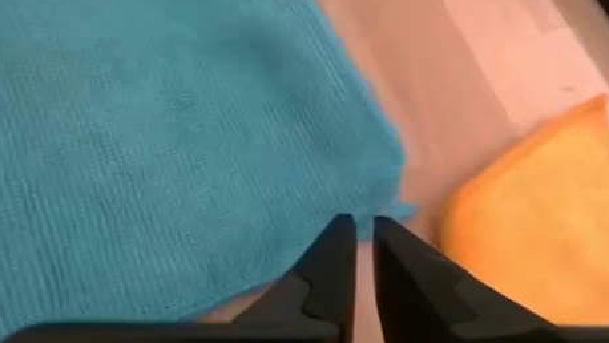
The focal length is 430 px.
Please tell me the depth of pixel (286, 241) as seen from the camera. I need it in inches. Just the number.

5.4

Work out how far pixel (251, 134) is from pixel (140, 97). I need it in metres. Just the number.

0.038

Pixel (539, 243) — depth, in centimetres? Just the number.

15.8

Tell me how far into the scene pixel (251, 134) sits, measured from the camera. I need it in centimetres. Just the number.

14.7

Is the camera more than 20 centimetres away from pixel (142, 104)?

No.

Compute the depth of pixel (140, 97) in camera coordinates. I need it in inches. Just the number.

5.6

